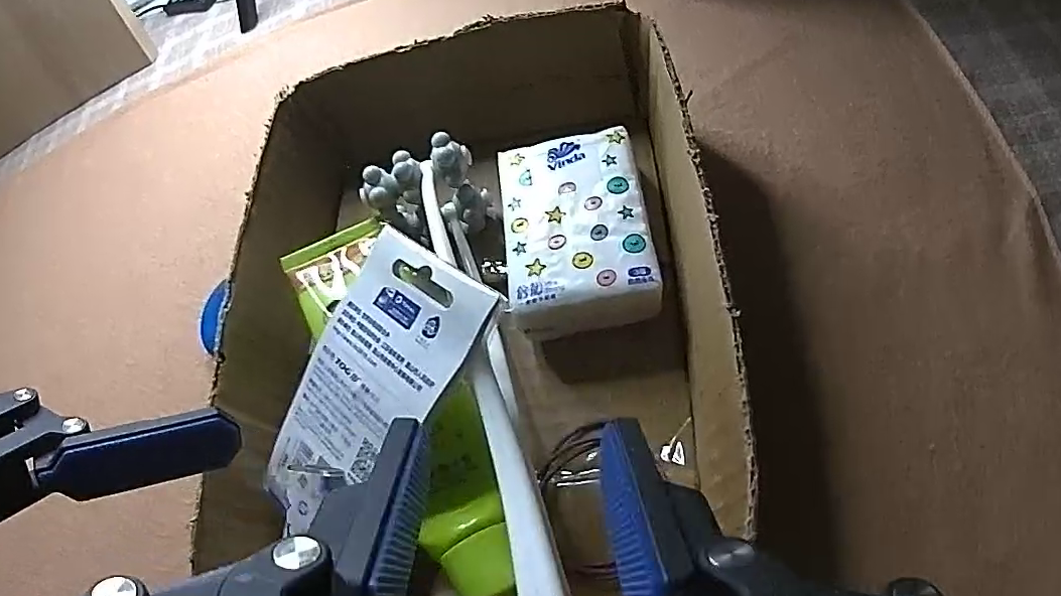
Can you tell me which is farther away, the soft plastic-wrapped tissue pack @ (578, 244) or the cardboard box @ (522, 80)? the cardboard box
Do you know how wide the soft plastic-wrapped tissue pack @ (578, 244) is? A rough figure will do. 5 centimetres
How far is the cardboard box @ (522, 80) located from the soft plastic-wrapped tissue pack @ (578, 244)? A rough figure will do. 9 centimetres
